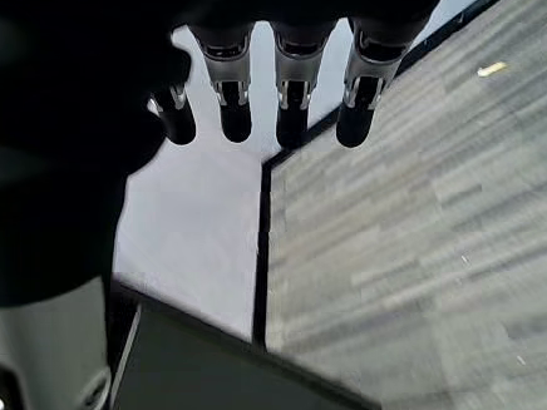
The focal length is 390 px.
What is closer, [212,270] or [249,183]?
[212,270]

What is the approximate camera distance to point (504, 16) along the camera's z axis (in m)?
1.06

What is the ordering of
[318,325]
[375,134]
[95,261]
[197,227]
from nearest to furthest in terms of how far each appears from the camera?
1. [95,261]
2. [318,325]
3. [197,227]
4. [375,134]

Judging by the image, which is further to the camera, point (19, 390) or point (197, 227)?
point (197, 227)

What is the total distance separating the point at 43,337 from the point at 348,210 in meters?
1.05

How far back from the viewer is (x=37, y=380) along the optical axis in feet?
0.29

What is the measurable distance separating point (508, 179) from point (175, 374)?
0.75 meters

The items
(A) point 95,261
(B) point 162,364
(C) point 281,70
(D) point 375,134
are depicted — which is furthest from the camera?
(D) point 375,134

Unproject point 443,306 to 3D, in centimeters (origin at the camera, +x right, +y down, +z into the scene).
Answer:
(31.5, 18.9, 73.3)

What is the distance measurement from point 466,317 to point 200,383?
0.56m

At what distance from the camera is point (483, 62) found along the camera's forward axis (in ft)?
3.36

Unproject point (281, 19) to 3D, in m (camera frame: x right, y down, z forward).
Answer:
(0.002, -0.043, 0.095)

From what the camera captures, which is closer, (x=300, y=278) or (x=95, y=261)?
(x=95, y=261)

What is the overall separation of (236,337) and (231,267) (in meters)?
0.73

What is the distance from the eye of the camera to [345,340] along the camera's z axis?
2.804ft

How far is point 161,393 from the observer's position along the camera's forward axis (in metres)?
0.27

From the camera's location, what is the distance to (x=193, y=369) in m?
0.29

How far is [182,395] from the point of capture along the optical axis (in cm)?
27.5

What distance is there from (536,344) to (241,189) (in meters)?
0.91

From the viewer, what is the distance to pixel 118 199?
75mm

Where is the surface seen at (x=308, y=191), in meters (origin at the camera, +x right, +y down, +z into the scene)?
(0.114, -0.045, 1.310)

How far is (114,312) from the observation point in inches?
10.80

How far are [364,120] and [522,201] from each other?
697 mm
